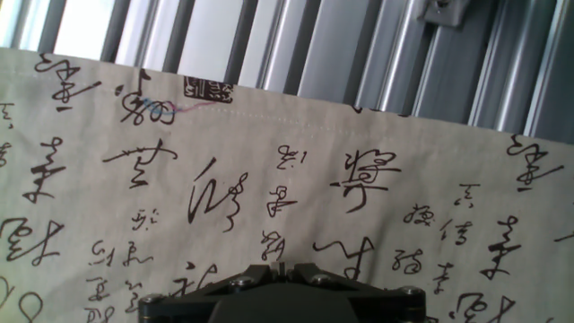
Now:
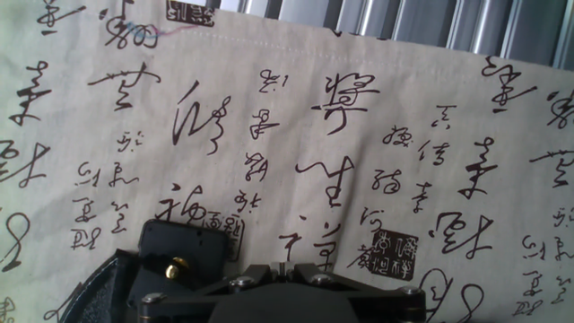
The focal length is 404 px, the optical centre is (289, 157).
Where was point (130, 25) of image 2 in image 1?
[146, 101]
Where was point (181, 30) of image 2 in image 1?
[199, 106]
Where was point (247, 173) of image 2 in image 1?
[263, 252]
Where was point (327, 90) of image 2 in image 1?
[347, 166]
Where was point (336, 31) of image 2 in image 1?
[356, 108]
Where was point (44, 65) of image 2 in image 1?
[58, 141]
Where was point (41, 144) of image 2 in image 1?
[55, 221]
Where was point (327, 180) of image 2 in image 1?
[346, 261]
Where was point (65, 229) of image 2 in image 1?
[79, 308]
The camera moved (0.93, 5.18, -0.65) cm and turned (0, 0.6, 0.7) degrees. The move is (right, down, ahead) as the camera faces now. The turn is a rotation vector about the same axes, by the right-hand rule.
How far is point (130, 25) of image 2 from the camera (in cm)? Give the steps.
Same point in image 1: (146, 101)
Lens distortion: small
Without the rotation = (146, 101) rotated by (0, -0.6, -0.7) degrees = (141, 103)
Parallax in y = 103 - 25 = 78 px
Pixels from centre = 103 - 157 = -54 px
Depth = (focal length · move down - pixels from centre · move ahead) / parallax = (404 · 5.18 - (-54) · (-0.65)) / 78 = (2092.72 - 35.1) / 78 = 2057.62 / 78 = 26.4 cm
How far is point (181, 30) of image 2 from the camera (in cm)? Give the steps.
Same point in image 1: (199, 106)
Lens distortion: small
Without the rotation = (199, 106) rotated by (0, -0.6, -0.7) degrees = (194, 107)
Parallax in y = 107 - 30 = 77 px
Pixels from centre = 107 - 157 = -50 px
Depth = (focal length · move down - pixels from centre · move ahead) / parallax = (404 · 5.18 - (-50) · (-0.65)) / 77 = (2092.72 - 32.5) / 77 = 2060.22 / 77 = 26.8 cm
